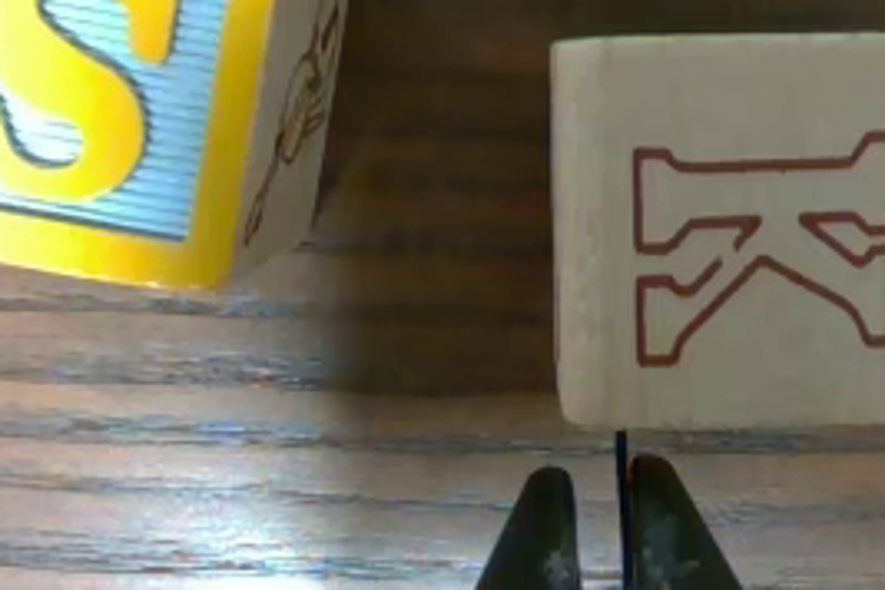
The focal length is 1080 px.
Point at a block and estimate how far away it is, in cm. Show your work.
Pixel: (744, 147)
Opposite edges: (747, 38), (747, 425)
Apparent span = 425 − 38 = 387 px
True span ≈ 3.0 cm
Depth = focal length × true span ÷ apparent span = 1080 × 3.0 ÷ 387 = 8.4 cm
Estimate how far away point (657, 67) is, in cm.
8.1
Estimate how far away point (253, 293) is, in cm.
11.1
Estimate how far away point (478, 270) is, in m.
0.112
